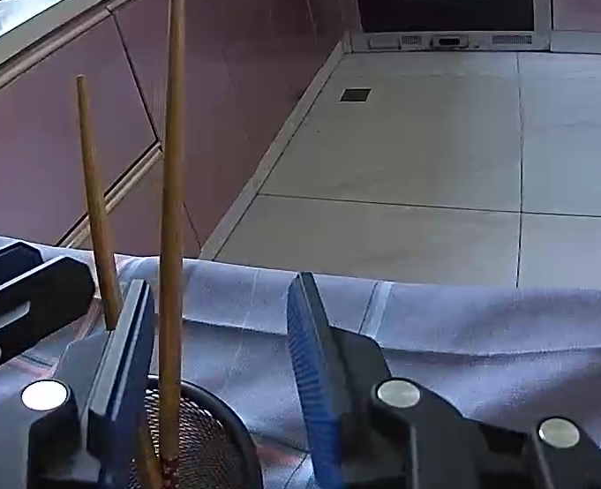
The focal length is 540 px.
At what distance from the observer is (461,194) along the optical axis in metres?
1.504

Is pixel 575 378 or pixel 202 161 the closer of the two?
pixel 575 378

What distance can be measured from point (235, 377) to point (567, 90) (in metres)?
1.937

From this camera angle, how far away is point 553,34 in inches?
77.68

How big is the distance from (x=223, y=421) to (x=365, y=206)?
4.625ft

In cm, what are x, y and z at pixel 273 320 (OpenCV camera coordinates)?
(-1.5, 4.3, 30.5)

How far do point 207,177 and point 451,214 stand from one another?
66.6 cm

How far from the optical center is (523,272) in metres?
1.246

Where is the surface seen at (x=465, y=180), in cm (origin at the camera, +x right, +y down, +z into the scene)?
(49.2, -17.6, 155.0)

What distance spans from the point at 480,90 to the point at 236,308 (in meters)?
1.846

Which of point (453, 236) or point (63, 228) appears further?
point (453, 236)

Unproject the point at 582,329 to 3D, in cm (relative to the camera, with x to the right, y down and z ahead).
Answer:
(14.4, 4.7, 24.9)

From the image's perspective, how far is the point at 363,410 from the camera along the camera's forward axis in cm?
8.2

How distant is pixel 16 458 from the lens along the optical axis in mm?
62

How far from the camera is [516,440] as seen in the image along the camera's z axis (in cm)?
7.4

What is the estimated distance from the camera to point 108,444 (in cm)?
7.2

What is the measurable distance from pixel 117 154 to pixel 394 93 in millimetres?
1293

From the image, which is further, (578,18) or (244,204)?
(578,18)

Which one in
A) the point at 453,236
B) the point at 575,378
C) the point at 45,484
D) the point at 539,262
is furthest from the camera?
the point at 453,236

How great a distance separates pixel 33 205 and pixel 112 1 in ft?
1.440

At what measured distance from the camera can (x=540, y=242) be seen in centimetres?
130.5

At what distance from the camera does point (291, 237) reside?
1502mm

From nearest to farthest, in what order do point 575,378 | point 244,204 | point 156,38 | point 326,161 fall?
1. point 575,378
2. point 156,38
3. point 244,204
4. point 326,161
